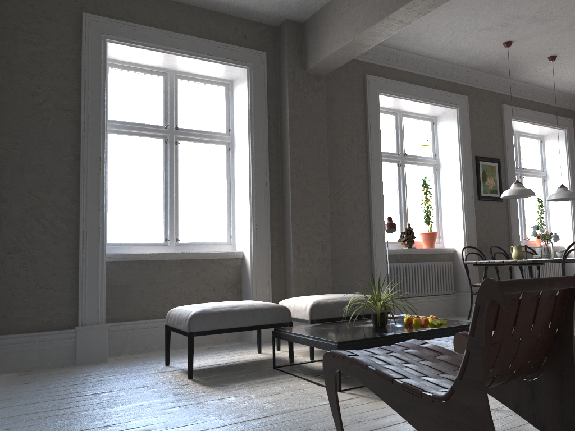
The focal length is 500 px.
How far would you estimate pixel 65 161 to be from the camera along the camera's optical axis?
163 inches

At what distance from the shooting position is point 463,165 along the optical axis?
21.8 ft

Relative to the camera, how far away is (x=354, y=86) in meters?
5.83

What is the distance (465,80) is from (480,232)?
210cm

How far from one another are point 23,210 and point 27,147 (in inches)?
20.0

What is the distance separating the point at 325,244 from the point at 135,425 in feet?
9.83

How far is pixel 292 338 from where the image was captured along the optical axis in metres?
3.44

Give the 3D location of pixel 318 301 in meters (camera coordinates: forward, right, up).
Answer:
(4.07, 0.08, -0.70)

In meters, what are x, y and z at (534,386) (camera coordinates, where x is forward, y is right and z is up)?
(1.91, 0.86, -0.66)

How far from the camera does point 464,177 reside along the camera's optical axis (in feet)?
21.8

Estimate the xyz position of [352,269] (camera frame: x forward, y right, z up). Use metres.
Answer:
(5.57, 0.49, -0.60)

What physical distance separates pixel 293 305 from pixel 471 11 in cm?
352

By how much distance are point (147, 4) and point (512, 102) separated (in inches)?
209

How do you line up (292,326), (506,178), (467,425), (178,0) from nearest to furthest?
(467,425), (292,326), (178,0), (506,178)

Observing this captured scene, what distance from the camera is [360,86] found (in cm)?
587

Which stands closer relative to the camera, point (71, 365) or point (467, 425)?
point (467, 425)

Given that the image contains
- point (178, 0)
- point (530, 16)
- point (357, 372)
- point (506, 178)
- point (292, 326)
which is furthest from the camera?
point (506, 178)

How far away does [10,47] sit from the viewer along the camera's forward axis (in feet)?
13.1

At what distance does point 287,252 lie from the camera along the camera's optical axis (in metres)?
5.03

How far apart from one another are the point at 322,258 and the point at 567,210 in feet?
16.2

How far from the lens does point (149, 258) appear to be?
15.1ft

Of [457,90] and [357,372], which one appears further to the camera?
[457,90]

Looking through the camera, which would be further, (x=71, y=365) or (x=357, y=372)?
(x=71, y=365)
